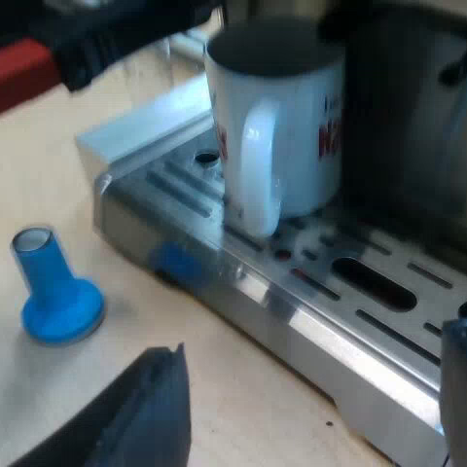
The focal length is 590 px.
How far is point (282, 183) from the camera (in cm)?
34.2
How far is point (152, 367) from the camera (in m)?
0.101
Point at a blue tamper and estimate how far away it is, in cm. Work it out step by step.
Location: (57, 297)
Opposite edges: (52, 231), (67, 341)
Apparent size = √((67 - 52)² + (341 - 231)²) = 111 px
Real size ≈ 7.2 cm
Distance from the camera = focal length · real size / apparent size = 590 · 7.2 / 111 = 38.3 cm
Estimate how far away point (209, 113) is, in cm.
48.7
